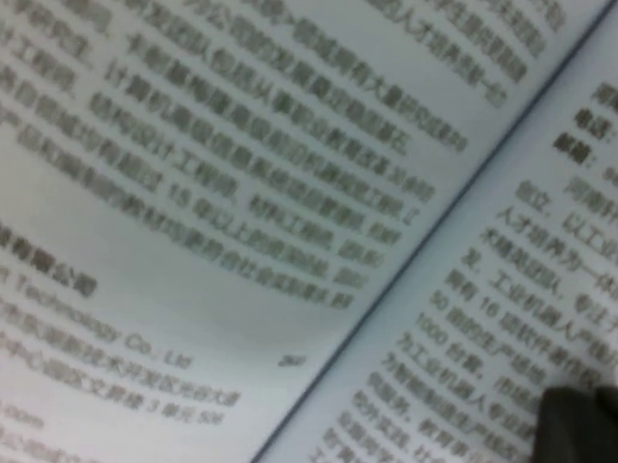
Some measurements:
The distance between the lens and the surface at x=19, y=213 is 10 centimeters.
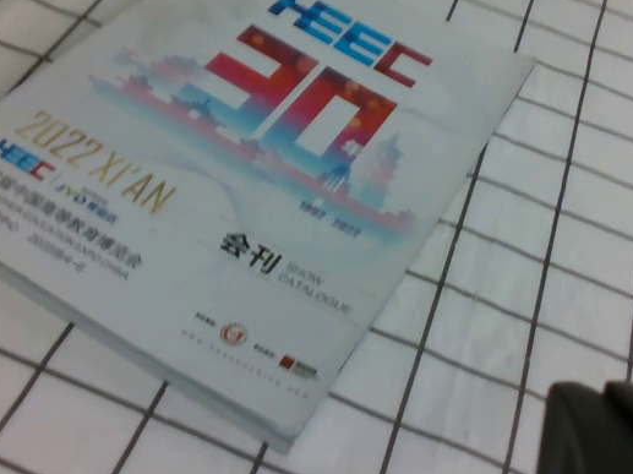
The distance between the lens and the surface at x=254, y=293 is 32 centimeters.
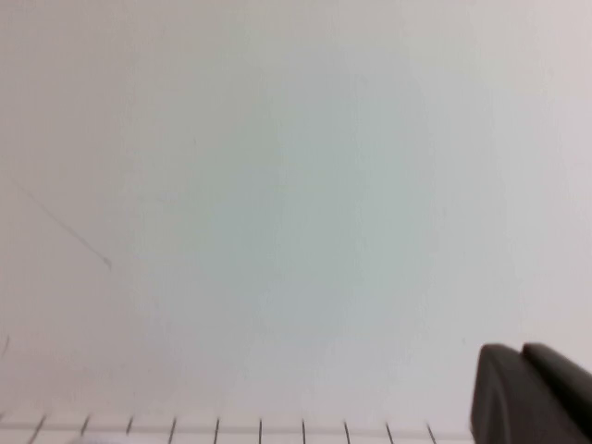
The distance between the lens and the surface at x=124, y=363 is 63 centimeters.
